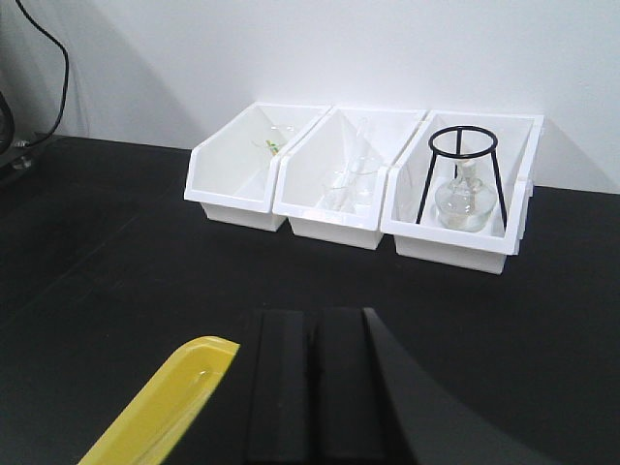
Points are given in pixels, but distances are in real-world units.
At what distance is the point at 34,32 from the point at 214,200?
25.04 inches

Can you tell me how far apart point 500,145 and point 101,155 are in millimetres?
809

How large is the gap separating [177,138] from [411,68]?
1.708ft

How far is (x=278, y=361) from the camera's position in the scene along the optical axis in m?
0.091

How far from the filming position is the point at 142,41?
2.928ft

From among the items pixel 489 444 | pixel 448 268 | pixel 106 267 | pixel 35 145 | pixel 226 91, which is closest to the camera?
pixel 489 444

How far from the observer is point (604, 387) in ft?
1.464

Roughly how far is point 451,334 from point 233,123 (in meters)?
0.486

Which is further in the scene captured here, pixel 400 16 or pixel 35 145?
pixel 35 145

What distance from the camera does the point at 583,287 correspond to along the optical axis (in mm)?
546

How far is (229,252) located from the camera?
69.5cm

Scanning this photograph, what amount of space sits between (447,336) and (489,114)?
341mm

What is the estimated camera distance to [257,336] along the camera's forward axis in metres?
0.101

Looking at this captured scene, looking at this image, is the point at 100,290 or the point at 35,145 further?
the point at 35,145

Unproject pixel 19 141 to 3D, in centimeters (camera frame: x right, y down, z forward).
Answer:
(-61.9, -16.1, 102.9)

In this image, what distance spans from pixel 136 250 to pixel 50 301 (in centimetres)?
13.2

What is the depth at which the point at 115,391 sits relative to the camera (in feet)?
1.722

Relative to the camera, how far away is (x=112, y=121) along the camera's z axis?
1.060m

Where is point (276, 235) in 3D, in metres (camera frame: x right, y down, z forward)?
(-0.051, 0.028, 0.709)

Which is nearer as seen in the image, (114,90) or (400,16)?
(400,16)

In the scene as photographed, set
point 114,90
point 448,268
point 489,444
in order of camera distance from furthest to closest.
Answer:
point 114,90, point 448,268, point 489,444

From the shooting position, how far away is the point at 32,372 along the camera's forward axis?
56.5cm

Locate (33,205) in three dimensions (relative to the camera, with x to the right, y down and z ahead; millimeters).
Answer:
(-518, -21, 903)
